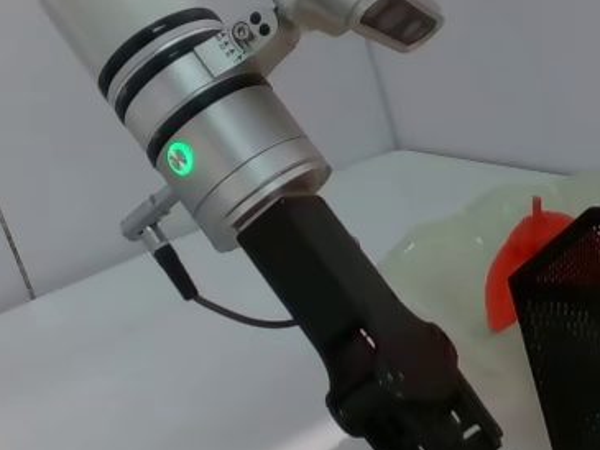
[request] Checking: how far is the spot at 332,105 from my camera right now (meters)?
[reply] About 1.055 m
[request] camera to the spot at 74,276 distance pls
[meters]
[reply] About 0.984 m
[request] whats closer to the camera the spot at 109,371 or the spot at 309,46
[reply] The spot at 109,371
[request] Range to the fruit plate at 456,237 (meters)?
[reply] About 0.641 m
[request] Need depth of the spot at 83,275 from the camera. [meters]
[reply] About 0.987 m
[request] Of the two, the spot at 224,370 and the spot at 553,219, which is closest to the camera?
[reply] The spot at 553,219
